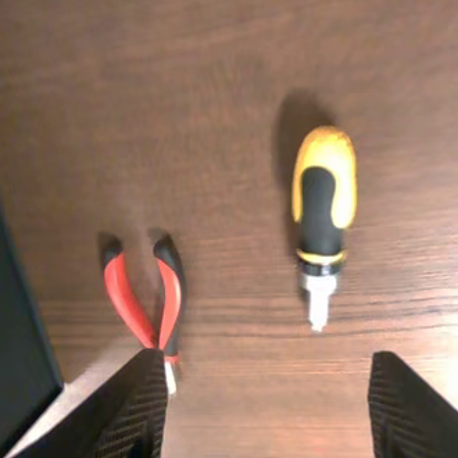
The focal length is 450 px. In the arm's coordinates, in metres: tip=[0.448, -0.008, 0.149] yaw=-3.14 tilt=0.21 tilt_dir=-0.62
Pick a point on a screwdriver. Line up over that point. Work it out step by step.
Screwdriver: pixel (324, 179)
Going straight down, the gripper lands at: (314, 199)
Error right in the picture: about 0.004 m
Error up in the picture: about 0.010 m
Picture right, in the arm's axes = (cos(yaw), sin(yaw)) = (cos(-3.14), sin(-3.14)) = (-1.000, -0.002)
Picture up, in the arm's axes = (-sin(yaw), cos(yaw)) = (0.002, -1.000)
Move = error right * picture right + error up * picture up = 0.004 * (-1.000, -0.002) + 0.010 * (0.002, -1.000) = (-0.004, -0.010) m
Target = tip + move = (0.448, -0.008) + (-0.004, -0.010) = (0.444, -0.018) m
Length of the move = sqrt((-0.004)^2 + (-0.010)^2) = 0.011 m
Lined up already (within 0.02 m)? 0.011 < 0.02, so yes
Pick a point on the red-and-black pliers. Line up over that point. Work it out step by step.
Red-and-black pliers: pixel (126, 306)
Going straight down, the gripper lands at: (314, 199)
Error right in the picture: about -0.115 m
Error up in the picture: about -0.082 m
Picture right, in the arm's axes = (cos(yaw), sin(yaw)) = (cos(-3.14), sin(-3.14)) = (-1.000, -0.002)
Picture up, in the arm's axes = (-sin(yaw), cos(yaw)) = (0.002, -1.000)
Move = error right * picture right + error up * picture up = -0.115 * (-1.000, -0.002) + (-0.082) * (0.002, -1.000) = (0.115, 0.082) m
Target = tip + move = (0.448, -0.008) + (0.115, 0.082) = (0.563, 0.074) m
Length of the move = sqrt(0.115^2 + 0.082^2) = 0.141 m
Lined up already (within 0.02 m)? 0.141 >= 0.02, so no
